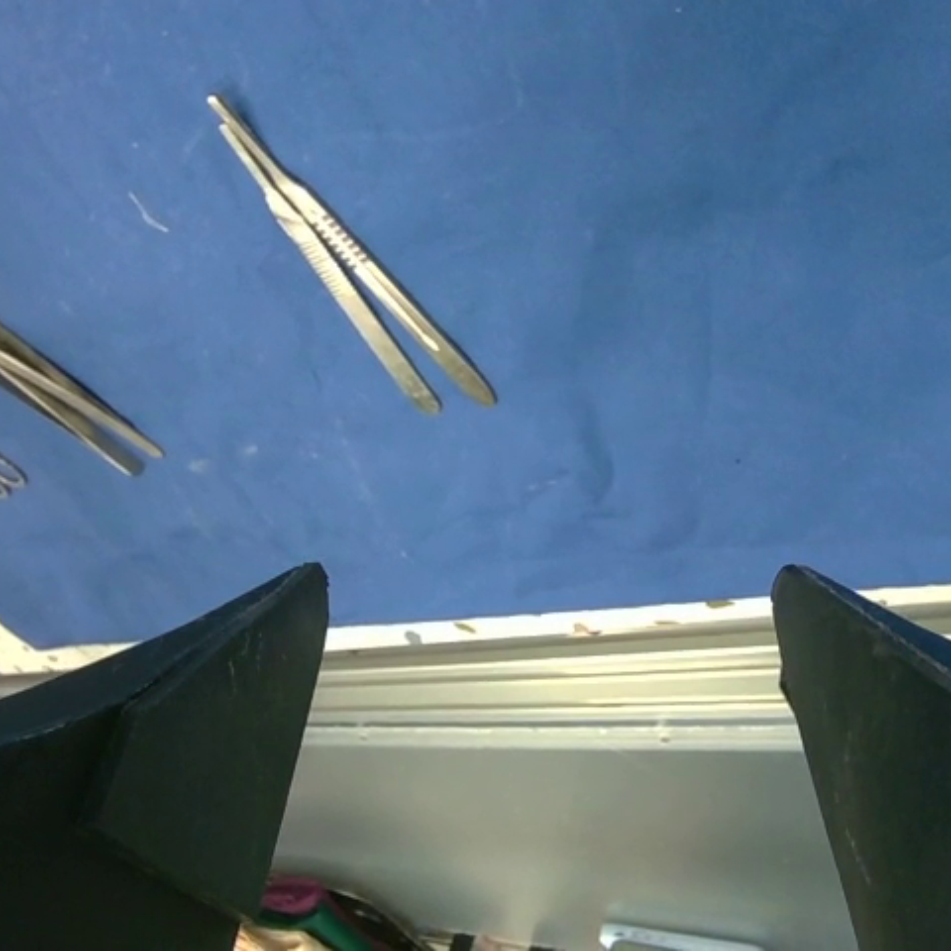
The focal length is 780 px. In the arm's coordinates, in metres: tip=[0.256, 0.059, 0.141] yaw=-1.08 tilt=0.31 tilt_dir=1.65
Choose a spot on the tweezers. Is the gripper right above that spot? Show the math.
Tweezers: pixel (306, 218)
Going straight down, the gripper lands at: (671, 271)
Offset right in the picture ≈ -0.121 m
Offset up in the picture ≈ 0.005 m
Picture right, in the arm's axes = (cos(yaw), sin(yaw)) = (cos(-1.08), sin(-1.08)) = (0.471, -0.882)
Picture up, in the arm's axes = (-sin(yaw), cos(yaw)) = (0.882, 0.471)
Move = offset right × picture right + offset up × picture up = -0.121 × (0.471, -0.882) + 0.005 × (0.882, 0.471) = (-0.053, 0.109) m
New position = tip + move = (0.256, 0.059) + (-0.053, 0.109) = (0.203, 0.168) m
Distance to move = √((-0.053)² + 0.109²) = 0.121 m
Lined up (within 0.02 m)? 0.121 ≥ 0.02, so no
